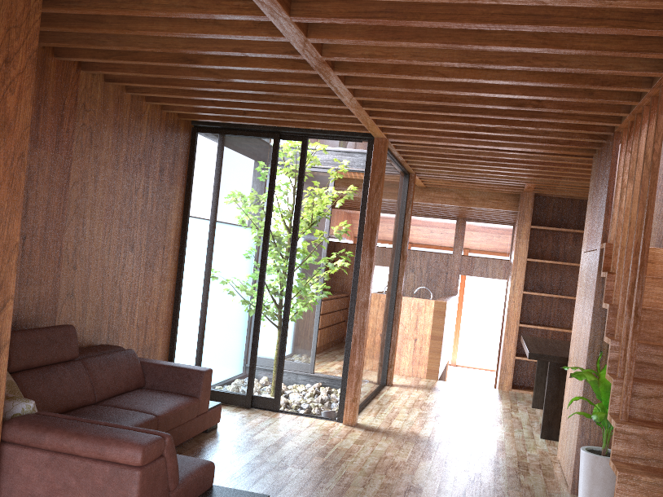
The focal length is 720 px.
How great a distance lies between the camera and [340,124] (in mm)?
5541

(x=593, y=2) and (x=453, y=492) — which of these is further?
(x=453, y=492)

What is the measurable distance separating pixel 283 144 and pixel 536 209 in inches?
154

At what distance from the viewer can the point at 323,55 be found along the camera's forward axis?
356 cm

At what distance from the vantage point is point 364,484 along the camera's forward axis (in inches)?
167

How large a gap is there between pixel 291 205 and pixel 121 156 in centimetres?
148

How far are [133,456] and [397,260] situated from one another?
530cm

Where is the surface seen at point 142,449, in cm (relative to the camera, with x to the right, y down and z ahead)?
(-71, 75, 266)

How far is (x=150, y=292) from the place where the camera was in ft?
18.5

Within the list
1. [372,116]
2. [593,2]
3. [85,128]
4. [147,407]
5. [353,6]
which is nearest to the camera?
[593,2]

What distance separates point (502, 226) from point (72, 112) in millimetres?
7651

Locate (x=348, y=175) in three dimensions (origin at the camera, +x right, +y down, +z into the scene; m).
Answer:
(0.20, -0.89, 8.84)

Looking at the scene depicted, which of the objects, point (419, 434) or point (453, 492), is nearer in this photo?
point (453, 492)

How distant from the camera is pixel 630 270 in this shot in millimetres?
3628

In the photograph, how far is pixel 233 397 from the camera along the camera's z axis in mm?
5952

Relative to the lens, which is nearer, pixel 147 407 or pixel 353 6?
pixel 353 6

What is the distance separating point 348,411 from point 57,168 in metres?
2.86

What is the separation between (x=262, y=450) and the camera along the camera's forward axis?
186 inches

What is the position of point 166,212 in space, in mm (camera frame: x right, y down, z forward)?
(-1318, -288, 5790)

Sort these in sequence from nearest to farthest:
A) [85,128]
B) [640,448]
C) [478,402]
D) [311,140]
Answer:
[640,448], [85,128], [478,402], [311,140]

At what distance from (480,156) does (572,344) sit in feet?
5.72

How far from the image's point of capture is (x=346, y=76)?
13.5ft

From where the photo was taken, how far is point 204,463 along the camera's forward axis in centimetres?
334
